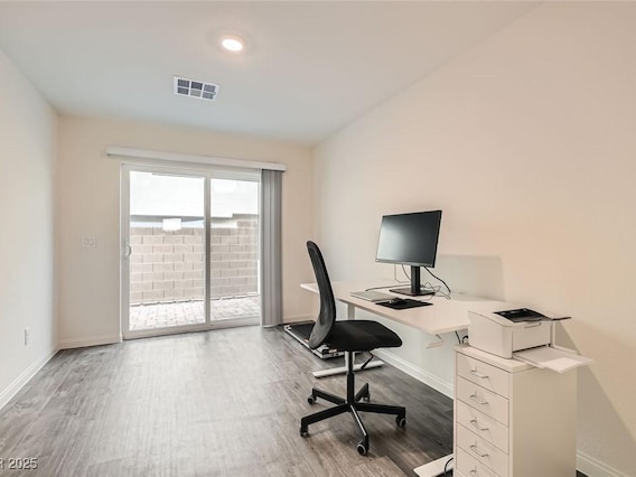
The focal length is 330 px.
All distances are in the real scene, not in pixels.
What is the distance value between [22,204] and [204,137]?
1907mm

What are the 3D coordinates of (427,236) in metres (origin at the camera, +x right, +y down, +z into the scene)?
(0.70, -0.01, 2.08)

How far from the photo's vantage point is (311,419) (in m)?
1.89

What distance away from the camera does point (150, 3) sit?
182cm

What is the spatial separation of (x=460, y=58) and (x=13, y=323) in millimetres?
3690

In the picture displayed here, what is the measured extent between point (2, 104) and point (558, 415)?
3671mm

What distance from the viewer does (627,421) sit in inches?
54.9

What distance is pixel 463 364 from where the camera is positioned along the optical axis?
1.46 m

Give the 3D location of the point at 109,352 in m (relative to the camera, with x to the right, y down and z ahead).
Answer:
(-2.07, 1.13, 3.38)

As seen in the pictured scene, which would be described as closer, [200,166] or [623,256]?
[623,256]

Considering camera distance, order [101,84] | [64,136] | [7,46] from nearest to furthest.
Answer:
1. [7,46]
2. [101,84]
3. [64,136]

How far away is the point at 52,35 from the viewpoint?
2.12 meters

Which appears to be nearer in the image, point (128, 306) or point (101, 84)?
point (101, 84)

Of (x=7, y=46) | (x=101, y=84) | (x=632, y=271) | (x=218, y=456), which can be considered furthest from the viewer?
(x=101, y=84)

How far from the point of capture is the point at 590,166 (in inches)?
59.8

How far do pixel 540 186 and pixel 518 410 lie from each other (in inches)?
45.3

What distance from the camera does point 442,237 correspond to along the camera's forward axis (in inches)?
94.5

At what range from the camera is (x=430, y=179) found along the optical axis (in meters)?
2.50

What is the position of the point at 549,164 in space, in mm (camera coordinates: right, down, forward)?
(1227, -394, 1693)

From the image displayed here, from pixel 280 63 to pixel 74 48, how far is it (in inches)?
53.1

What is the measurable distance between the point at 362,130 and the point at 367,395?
247 cm

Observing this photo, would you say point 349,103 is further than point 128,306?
No

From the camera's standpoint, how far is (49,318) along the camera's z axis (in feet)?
10.7
